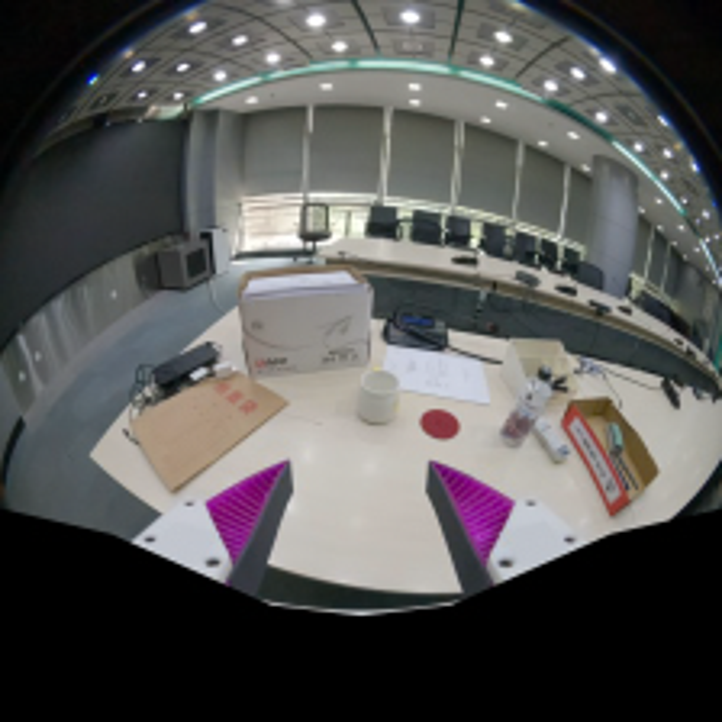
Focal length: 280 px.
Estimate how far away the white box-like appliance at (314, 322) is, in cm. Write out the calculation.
True span ≈ 30.2 cm
Edge pixels: (243, 322), (369, 322)
Apparent span = 369 − 243 = 126 px
Distance = focal length × true span ÷ apparent span = 280 × 30.2 ÷ 126 = 67.1 cm
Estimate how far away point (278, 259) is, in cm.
463.9
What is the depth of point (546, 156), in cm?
367.4
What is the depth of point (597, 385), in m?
0.76
